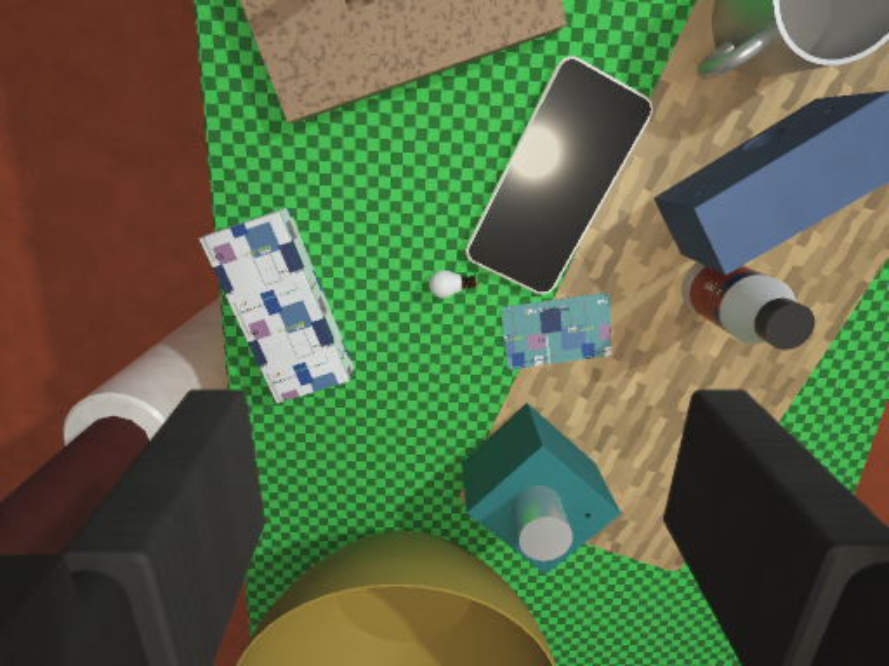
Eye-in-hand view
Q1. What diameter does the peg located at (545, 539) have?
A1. roughly 3.7 centimeters

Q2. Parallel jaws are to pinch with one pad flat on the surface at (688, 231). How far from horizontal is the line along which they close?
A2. roughly 0°

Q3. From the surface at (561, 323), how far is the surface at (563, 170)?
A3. roughly 11.8 centimeters

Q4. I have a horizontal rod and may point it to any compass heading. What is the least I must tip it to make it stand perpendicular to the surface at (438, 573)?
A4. roughly 8°

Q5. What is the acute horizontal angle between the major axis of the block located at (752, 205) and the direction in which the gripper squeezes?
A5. roughly 33°

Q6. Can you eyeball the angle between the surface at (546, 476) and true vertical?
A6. roughly 89°

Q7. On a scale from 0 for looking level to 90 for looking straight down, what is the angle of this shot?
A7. roughly 71°

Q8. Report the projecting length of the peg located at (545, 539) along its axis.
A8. roughly 3.6 centimeters

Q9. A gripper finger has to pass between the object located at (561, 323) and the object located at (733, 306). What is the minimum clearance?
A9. roughly 5.7 centimeters

